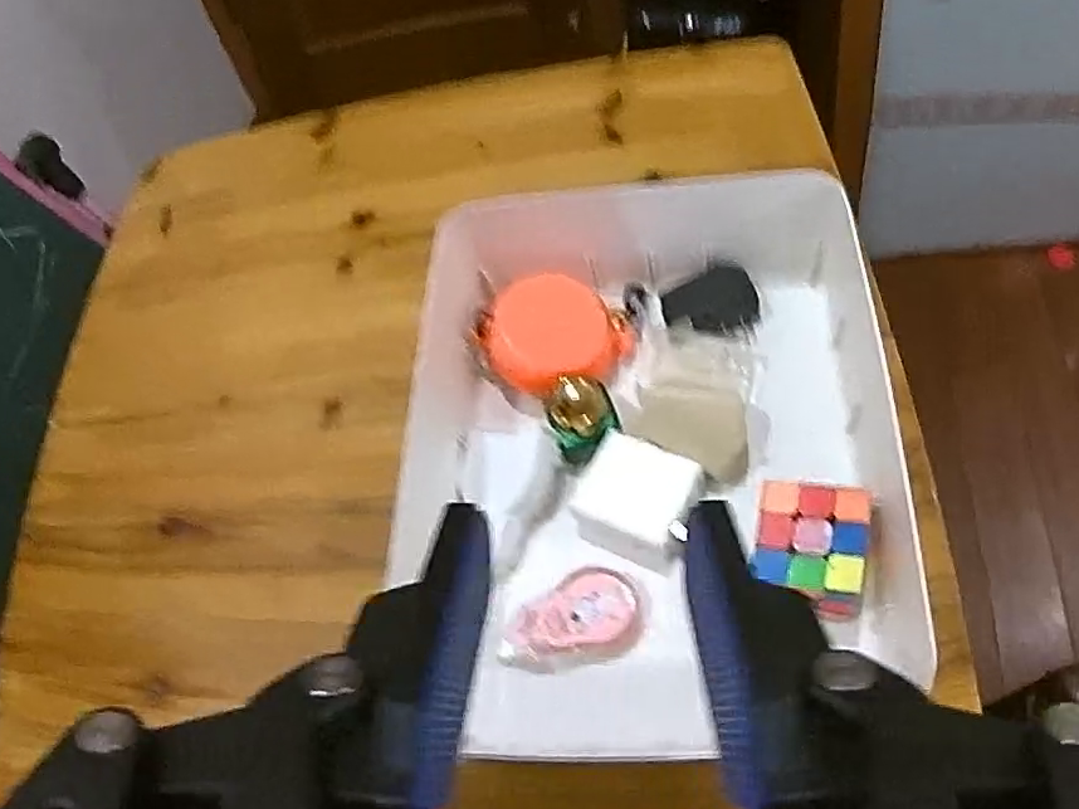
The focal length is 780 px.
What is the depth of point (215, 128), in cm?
156.2
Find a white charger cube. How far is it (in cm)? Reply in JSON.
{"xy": [635, 488], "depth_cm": 40.5}
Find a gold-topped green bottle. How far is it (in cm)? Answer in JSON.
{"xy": [579, 413], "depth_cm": 42.8}
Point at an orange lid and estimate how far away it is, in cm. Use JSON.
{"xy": [550, 331], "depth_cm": 45.8}
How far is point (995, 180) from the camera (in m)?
1.139
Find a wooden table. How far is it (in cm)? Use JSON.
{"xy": [226, 394], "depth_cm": 52.6}
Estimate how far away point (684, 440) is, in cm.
41.7
